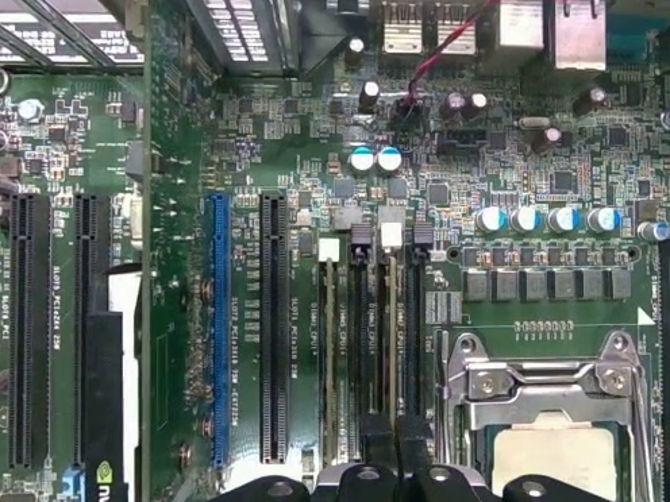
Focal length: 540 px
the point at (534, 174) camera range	0.189 m.
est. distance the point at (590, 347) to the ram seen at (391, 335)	0.074 m.
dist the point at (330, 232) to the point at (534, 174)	0.077 m.
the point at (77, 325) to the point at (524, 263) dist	0.154 m.
